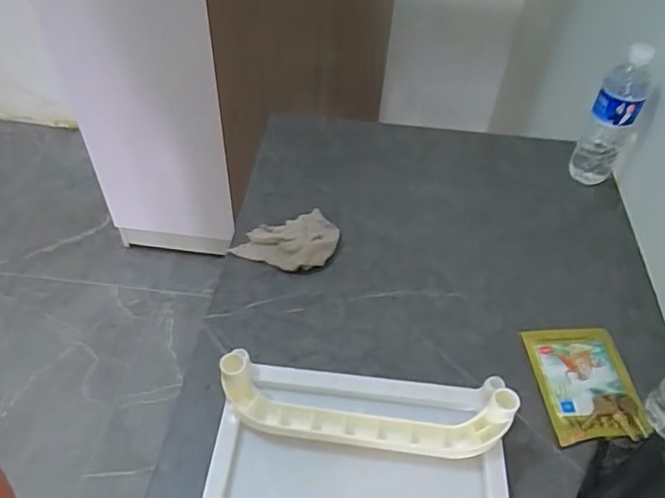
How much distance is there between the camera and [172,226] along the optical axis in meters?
1.86

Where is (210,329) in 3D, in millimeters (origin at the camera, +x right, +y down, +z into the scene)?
(-153, 101, 675)

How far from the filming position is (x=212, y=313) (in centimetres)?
69.3

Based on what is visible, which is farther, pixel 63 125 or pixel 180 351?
pixel 63 125

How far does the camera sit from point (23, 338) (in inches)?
54.84

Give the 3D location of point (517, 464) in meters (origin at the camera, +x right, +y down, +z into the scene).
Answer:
(0.196, 0.229, 0.576)

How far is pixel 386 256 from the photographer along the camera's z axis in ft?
2.56

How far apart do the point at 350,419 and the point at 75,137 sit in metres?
1.54

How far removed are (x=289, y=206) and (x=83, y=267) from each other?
0.97 metres

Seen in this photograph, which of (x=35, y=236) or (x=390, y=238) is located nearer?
(x=390, y=238)

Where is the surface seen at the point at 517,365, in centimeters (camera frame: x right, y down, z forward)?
(22.6, 14.2, 66.3)

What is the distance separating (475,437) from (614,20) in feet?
3.31

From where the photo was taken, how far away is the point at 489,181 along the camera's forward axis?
0.91 m

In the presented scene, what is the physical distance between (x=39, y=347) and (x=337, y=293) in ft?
3.36

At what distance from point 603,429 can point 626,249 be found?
298 millimetres

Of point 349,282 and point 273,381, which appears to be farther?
point 349,282

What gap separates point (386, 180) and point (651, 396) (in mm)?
478

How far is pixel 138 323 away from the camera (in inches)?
57.24

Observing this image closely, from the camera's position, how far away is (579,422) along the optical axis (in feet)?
2.02

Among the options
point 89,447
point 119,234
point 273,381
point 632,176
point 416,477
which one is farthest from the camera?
point 119,234

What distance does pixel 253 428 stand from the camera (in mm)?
561

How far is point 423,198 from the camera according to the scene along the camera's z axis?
2.842 ft

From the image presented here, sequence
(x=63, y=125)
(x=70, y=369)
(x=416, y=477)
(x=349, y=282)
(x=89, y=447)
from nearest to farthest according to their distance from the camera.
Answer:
1. (x=416, y=477)
2. (x=349, y=282)
3. (x=89, y=447)
4. (x=70, y=369)
5. (x=63, y=125)
